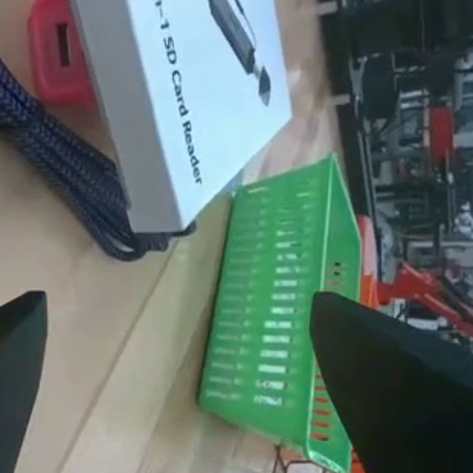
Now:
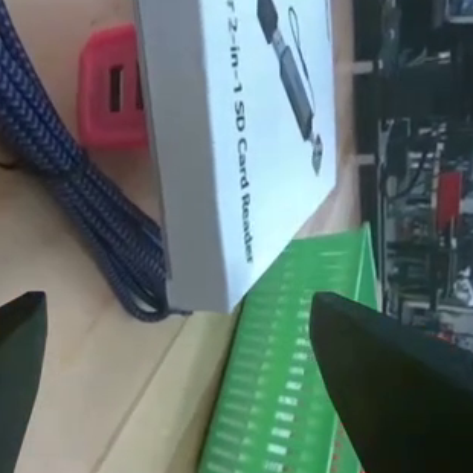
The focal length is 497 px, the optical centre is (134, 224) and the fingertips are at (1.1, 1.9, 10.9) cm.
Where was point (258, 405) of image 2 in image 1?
[247, 332]
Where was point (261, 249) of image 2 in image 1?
[209, 171]
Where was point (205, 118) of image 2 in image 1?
[134, 54]
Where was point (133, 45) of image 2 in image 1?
[67, 4]
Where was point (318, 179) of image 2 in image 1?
[268, 109]
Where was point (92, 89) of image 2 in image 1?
[42, 46]
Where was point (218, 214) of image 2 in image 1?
[160, 140]
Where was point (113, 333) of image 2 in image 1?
[97, 273]
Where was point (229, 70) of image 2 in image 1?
[154, 10]
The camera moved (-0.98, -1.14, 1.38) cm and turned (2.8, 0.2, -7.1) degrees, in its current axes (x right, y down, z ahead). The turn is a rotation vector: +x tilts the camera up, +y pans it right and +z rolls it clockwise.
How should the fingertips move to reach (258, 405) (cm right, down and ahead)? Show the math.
Same point in image 1: (247, 332)
Lens distortion: small
Corrected for the turn = (247, 332) rotated by (-2.8, -0.2, 7.1) degrees = (231, 371)
Disparity in y = 371 − 405 = -34 px
Pixels from centre = 371 − 224 = 147 px
Depth = (focal length × move down − pixels from centre × move ahead) / disparity = (497 × (-1.14) − 147 × 1.38) / (-34) = (-566.58 − 202.86) / (-34) = -769.44 / (-34) = 22.6 cm
Right of the camera = (x − centre x) × depth / focal length = (258 − 134) × 22.6 / 497 = 5.6 cm
Down from the camera = (y − centre y) × depth / focal length = (405 − 224) × 22.6 / 497 = 8.2 cm
From the fingertips = (right, down, depth) − fingertips = (5.6, 8.2, 22.6) − (1.1, 1.9, 10.9) = (4.5, 6.3, 11.7) cm
Between the fingers? no
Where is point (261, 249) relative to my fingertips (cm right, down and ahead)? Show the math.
Same point in image 1: (209, 171)
Lens distortion: small
Corrected for the turn = (209, 171) rotated by (-2.8, -0.2, 7.1) degrees = (211, 205)
Disparity in x = 211 − 261 = -50 px
Pixels from centre = 211 − 134 = 77 px
Depth = (focal length × move right − pixels from centre × move ahead) / disparity = (497 × (-0.98) − 77 × 1.38) / (-50) = (-487.06 − 106.26) / (-50) = -593.32 / (-50) = 11.9 cm
Right of the camera = (x − centre x) × depth / focal length = (261 − 134) × 11.9 / 497 = 3.0 cm
Down from the camera = (y − centre y) × depth / focal length = (249 − 224) × 11.9 / 497 = 0.6 cm
From the fingertips = (right, down, depth) − fingertips = (3.0, 0.6, 11.9) − (1.1, 1.9, 10.9) = (1.9, -1.3, 1.0) cm
Between the fingers? maybe
